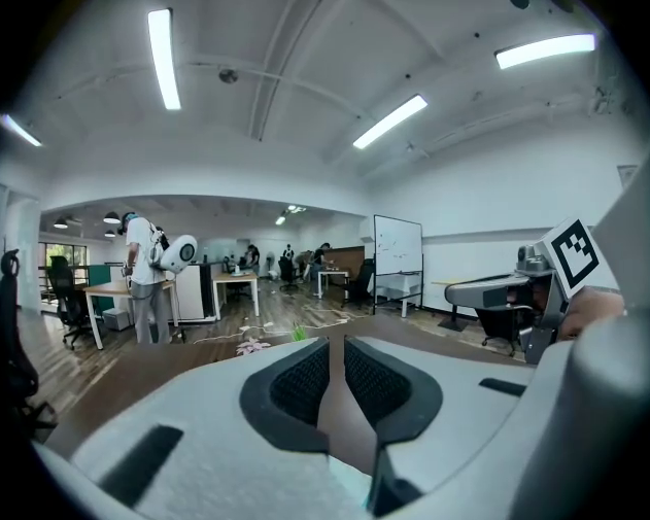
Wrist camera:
the spot at (362,209) camera range (cm): 362
the spot at (240,232) ↔ the spot at (362,209) distance (cm): 411
measured depth of the spot at (317,117) (cm): 211
the spot at (259,189) compared to the spot at (391,182), nearer: spot at (259,189)
less depth (the spot at (240,232) vs the spot at (380,348)): spot at (380,348)
